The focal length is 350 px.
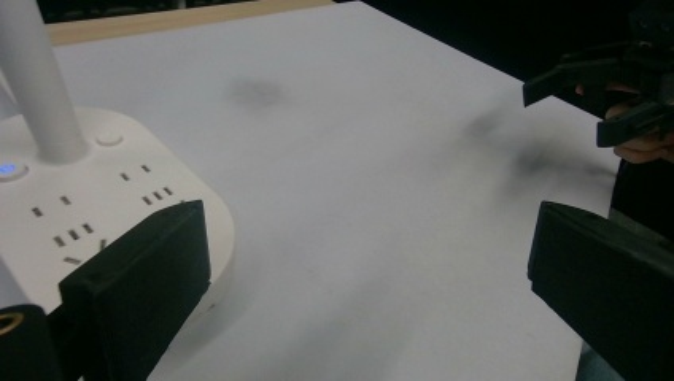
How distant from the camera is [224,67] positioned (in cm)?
37.4

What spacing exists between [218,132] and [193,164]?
0.044m

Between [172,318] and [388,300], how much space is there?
0.173 m

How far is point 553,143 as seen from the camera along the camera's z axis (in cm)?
42.4

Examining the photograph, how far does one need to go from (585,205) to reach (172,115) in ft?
1.346

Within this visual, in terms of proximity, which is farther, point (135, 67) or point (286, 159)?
point (135, 67)

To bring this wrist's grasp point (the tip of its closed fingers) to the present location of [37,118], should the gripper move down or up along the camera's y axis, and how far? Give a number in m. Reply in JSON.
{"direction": "up", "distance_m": 0.045}

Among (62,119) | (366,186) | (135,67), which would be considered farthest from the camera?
(135,67)

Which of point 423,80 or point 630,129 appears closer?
point 630,129

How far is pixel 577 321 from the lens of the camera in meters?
0.074

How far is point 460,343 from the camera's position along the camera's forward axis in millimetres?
216

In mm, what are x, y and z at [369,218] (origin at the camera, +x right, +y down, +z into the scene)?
(25, 22, 272)

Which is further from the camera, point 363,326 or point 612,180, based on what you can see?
point 612,180

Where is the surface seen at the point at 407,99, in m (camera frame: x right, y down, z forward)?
(0.085, -0.111, 0.417)

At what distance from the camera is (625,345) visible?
0.065 meters

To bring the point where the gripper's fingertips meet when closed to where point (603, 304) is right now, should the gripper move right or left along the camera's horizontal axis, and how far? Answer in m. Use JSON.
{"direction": "right", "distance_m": 0.044}

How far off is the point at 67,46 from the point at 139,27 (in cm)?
11.4

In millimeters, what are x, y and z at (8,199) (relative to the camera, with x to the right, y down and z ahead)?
(-169, 4, 177)

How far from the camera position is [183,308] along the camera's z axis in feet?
0.253

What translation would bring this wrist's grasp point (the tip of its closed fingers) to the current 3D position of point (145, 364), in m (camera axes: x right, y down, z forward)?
(-0.046, 0.026, -0.048)

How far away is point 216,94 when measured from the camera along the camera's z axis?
33.8 cm

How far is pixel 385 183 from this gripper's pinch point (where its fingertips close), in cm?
19.4

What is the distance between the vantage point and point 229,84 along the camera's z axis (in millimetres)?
353

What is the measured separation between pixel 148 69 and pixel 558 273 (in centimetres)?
38.0

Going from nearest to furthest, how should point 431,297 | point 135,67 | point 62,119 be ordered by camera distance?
point 62,119
point 431,297
point 135,67

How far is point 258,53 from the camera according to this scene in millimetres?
413

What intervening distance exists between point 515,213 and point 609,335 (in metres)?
0.273
